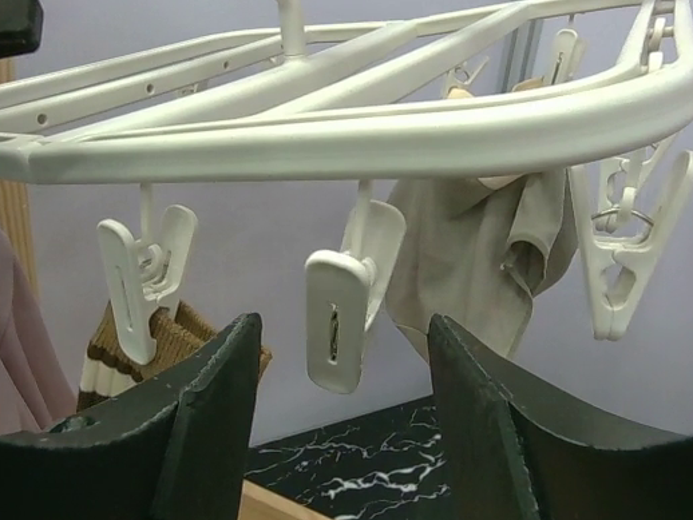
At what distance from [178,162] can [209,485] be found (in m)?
0.079

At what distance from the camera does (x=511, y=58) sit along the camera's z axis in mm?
714

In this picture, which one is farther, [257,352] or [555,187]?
[555,187]

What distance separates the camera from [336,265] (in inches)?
4.84

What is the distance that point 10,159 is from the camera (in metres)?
0.172

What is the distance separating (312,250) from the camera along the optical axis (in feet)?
2.189

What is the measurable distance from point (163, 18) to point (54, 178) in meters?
0.399

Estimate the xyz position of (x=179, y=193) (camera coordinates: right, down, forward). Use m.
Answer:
(-0.177, -0.071, 0.556)

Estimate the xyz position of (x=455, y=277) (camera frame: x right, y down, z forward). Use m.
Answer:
(0.085, 0.013, 0.408)

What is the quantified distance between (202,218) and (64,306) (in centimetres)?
16.5

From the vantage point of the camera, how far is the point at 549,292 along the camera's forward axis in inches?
28.34

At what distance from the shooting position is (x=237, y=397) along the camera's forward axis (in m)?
0.117

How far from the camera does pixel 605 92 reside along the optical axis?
9.8cm

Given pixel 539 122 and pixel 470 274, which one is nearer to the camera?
pixel 539 122

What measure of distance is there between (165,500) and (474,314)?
0.346 m

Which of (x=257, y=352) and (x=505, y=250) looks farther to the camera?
(x=505, y=250)

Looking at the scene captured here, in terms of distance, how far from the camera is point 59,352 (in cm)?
54.3

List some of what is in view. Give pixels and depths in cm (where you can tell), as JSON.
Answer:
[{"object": "free white clip", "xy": [344, 301], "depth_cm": 12.5}, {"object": "hanger clip", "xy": [146, 269]}, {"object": "grey-beige cloth", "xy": [478, 255], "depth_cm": 39.0}]
